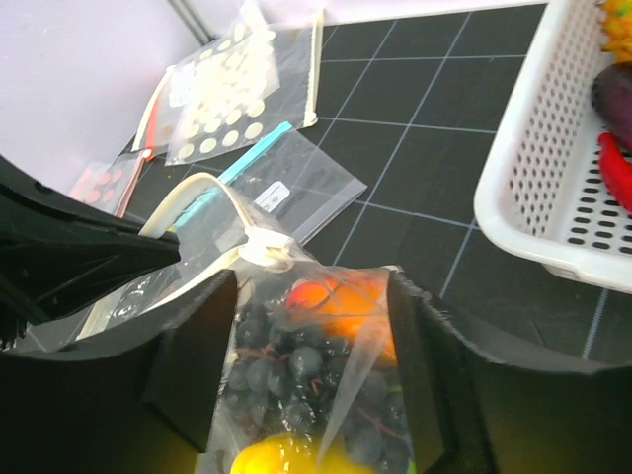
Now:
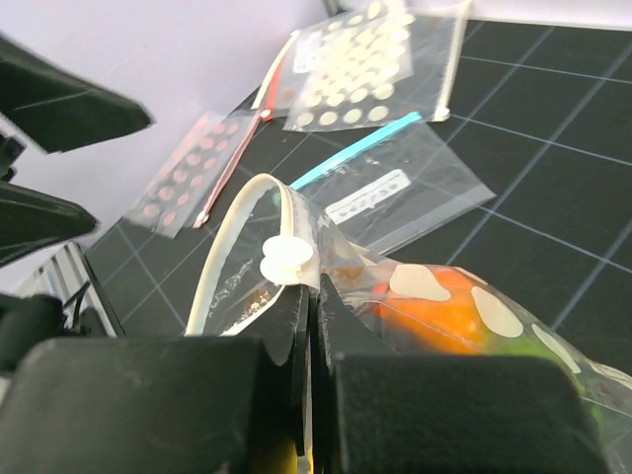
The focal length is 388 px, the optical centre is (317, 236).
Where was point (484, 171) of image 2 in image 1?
[355, 165]
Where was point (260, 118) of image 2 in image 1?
[143, 159]
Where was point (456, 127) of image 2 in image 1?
[326, 129]
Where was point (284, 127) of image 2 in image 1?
[167, 163]
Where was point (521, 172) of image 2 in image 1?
[388, 158]
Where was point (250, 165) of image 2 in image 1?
[138, 209]
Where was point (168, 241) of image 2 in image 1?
hidden
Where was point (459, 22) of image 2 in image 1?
[316, 29]
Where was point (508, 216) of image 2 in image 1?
[381, 204]
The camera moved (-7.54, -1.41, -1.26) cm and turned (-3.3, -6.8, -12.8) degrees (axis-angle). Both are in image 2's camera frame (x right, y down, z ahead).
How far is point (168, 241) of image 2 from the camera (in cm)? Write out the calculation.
Match in image 1: hidden, so can't triangulate
Depth by eye ≈ 60.0 cm
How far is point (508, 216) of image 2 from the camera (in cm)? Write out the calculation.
Match in image 1: (381, 204)
Lens distortion: small
With the camera's turn undone = (381, 204) rotated by (3.3, 6.8, 12.8) degrees = (438, 201)
Parallax in x = 438 - 508 = -70 px
Pixels from centre = 438 - 317 = 121 px
Depth = (focal length × move right - pixels from centre × move ahead) / parallax = (388 × (-7.54) - 121 × (-1.26)) / (-70) = (-2925.52 - (-152.46)) / (-70) = -2773.06 / (-70) = 39.6 cm
